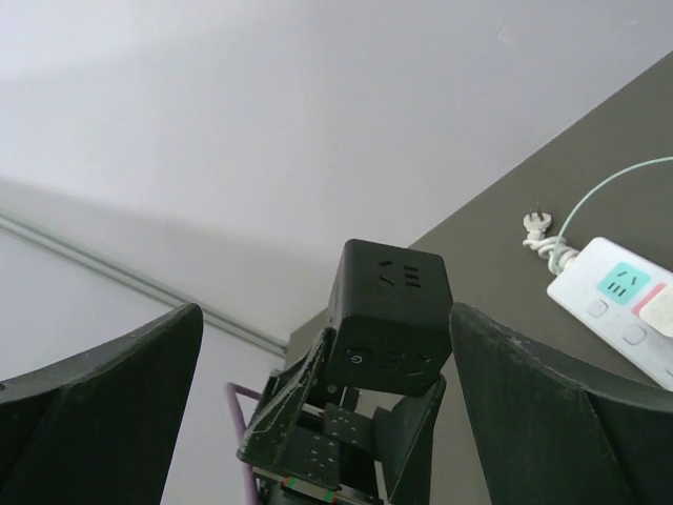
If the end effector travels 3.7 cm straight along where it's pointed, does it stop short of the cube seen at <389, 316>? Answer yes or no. no
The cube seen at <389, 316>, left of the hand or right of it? Right for the cube seen at <389, 316>.
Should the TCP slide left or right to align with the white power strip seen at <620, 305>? I'm going with right.
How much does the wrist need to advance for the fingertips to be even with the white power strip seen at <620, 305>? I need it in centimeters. About 12.1 cm along the axis.
